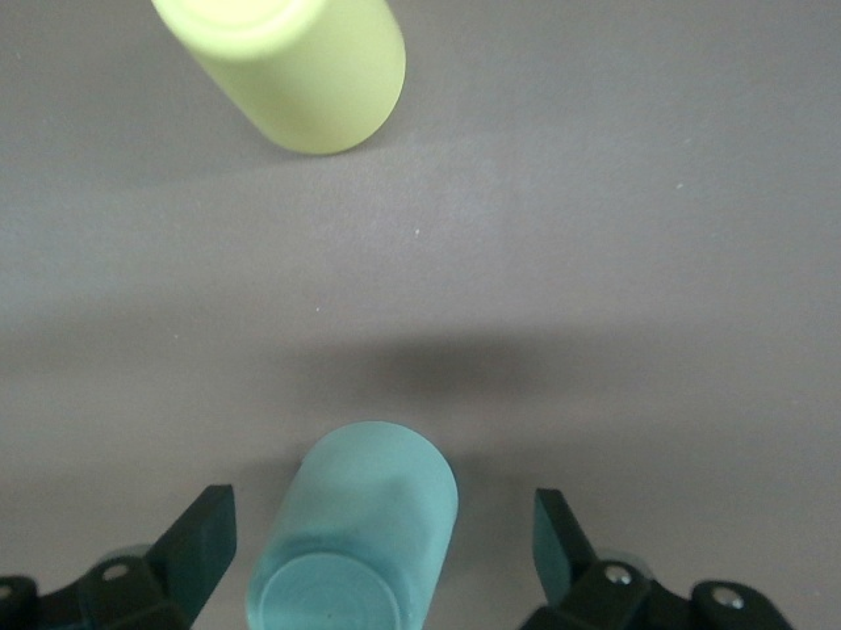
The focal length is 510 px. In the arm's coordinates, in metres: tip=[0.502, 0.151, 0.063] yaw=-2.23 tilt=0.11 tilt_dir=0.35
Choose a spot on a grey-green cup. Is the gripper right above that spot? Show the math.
Grey-green cup: pixel (354, 526)
Where the gripper would land: (392, 494)
Error right in the picture ≈ -0.010 m
Error up in the picture ≈ -0.002 m
Picture right, in the arm's axes = (cos(yaw), sin(yaw)) = (cos(-2.23), sin(-2.23)) = (-0.612, -0.790)
Picture up, in the arm's axes = (-sin(yaw), cos(yaw)) = (0.790, -0.612)
Move = error right * picture right + error up * picture up = -0.010 * (-0.612, -0.790) + (-0.002) * (0.790, -0.612) = (0.005, 0.009) m
Target = tip + move = (0.502, 0.151) + (0.005, 0.009) = (0.507, 0.160) m
Length of the move = sqrt(0.005^2 + 0.009^2) = 0.010 m
Lined up (within 0.02 m)? 0.010 < 0.02, so yes
